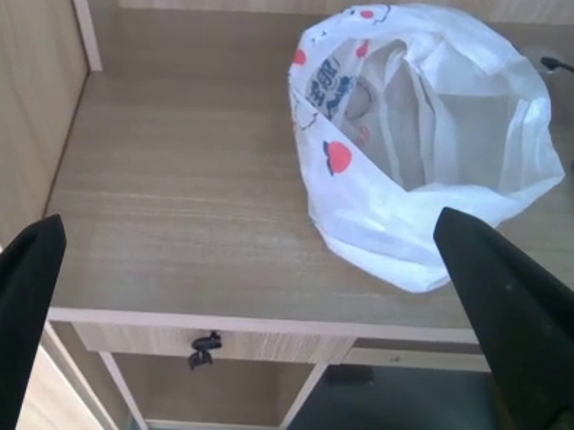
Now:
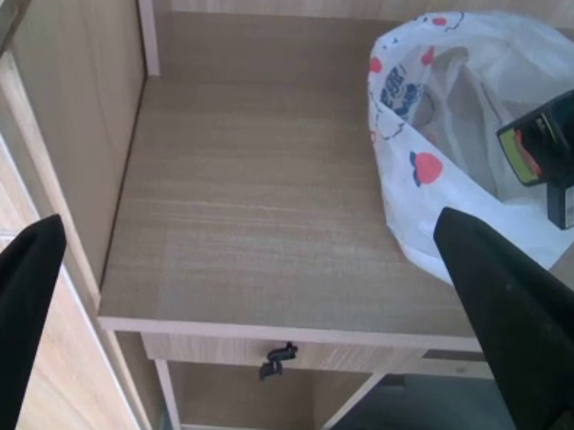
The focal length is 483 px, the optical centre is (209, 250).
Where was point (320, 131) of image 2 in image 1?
[256, 124]
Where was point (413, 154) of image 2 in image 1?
[326, 143]
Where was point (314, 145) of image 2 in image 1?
[249, 138]
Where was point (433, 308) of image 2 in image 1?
[355, 296]
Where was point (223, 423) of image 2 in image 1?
[187, 418]
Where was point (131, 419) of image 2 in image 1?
[87, 412]
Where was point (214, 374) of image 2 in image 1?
[180, 369]
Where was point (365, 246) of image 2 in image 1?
[290, 236]
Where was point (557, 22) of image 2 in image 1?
[499, 16]
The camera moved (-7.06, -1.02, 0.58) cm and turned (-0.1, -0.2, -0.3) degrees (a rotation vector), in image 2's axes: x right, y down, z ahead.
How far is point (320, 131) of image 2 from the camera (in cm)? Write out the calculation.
In image 1: (256, 124)
Lens distortion: small
With the camera's turn undone = (256, 124) rotated by (0.1, 0.2, 0.3) degrees = (258, 123)
Shift in x = 258 − 320 = -62 px
Pixels from centre = 258 − 209 = 49 px
Depth = (focal length × move right − pixels from centre × move ahead) ÷ shift = (483 × (-7.06) − 49 × 0.58) ÷ (-62) = (-3409.98 − 28.42) ÷ (-62) = -3438.4 ÷ (-62) = 55.5 cm
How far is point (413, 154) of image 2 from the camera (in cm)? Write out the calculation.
In image 1: (326, 143)
Lens distortion: small
With the camera's turn undone = (326, 143) rotated by (0.1, 0.2, 0.3) degrees = (328, 143)
Shift in x = 328 − 413 = -85 px
Pixels from centre = 328 − 209 = 119 px
Depth = (focal length × move right − pixels from centre × move ahead) ÷ shift = (483 × (-7.06) − 119 × 0.58) ÷ (-85) = (-3409.98 − 69.02) ÷ (-85) = -3479 ÷ (-85) = 40.9 cm
